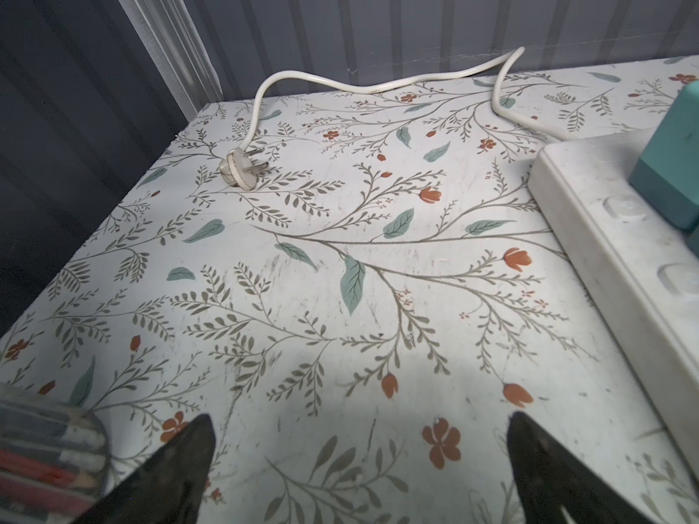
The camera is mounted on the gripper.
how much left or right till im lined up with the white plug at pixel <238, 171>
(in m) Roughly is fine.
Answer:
Left: 0.09 m
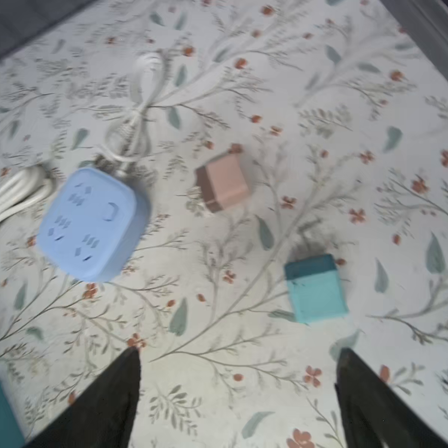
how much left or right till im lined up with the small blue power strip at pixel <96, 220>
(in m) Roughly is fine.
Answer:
Left: 0.14 m
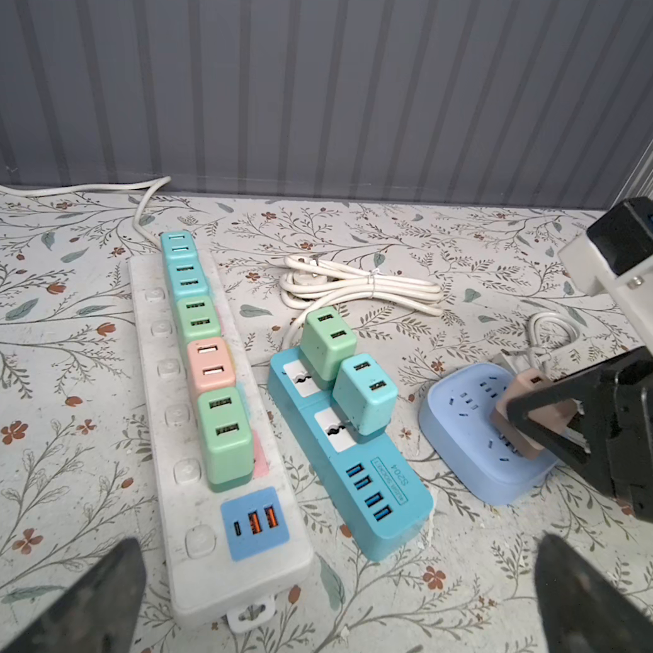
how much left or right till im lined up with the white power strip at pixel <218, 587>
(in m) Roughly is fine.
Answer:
Left: 0.06 m
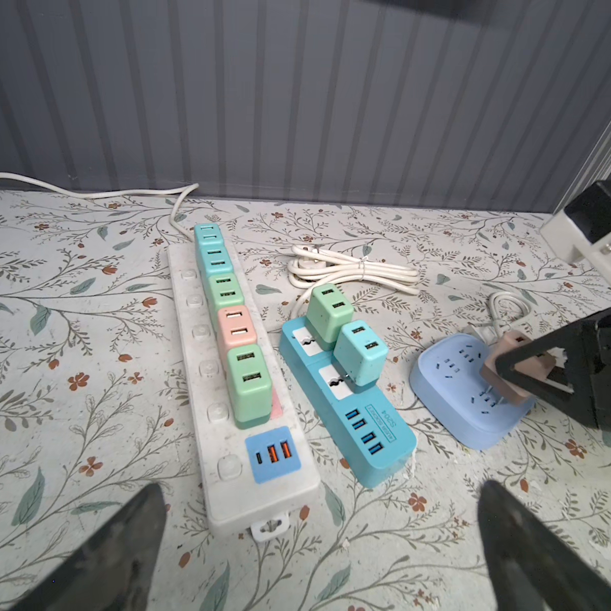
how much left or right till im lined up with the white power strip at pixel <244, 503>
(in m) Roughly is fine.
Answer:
Left: 0.05 m
